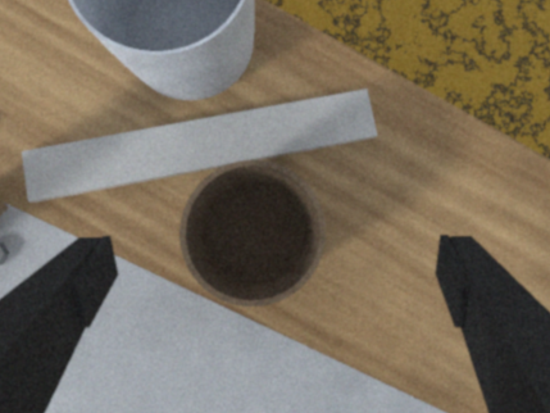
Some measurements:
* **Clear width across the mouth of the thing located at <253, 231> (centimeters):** 4.8cm
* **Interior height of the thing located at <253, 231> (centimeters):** 4.4cm
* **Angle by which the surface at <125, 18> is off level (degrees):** 85 deg
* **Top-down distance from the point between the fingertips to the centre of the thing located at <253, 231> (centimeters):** 1.0cm
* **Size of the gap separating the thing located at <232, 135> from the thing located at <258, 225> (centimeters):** 0.7cm
